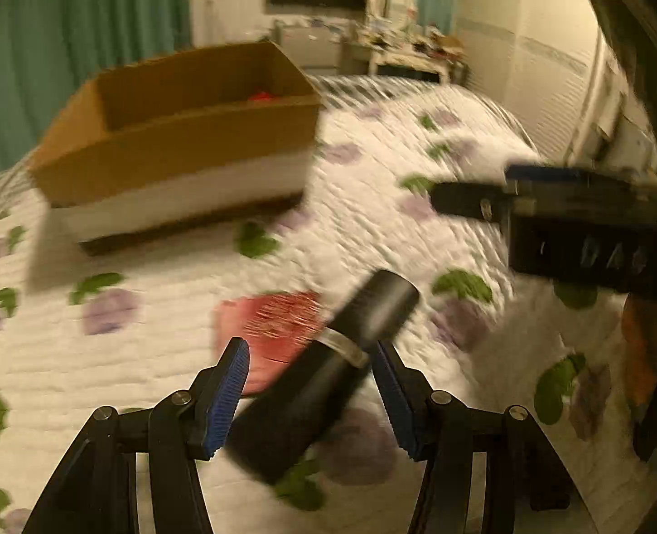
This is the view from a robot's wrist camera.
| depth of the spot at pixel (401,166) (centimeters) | 28.9 |
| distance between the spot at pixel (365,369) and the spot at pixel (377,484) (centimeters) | 6.4 |
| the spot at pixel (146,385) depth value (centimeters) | 13.0 |
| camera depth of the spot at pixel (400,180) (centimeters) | 27.1 |
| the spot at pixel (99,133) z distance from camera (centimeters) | 21.3 |
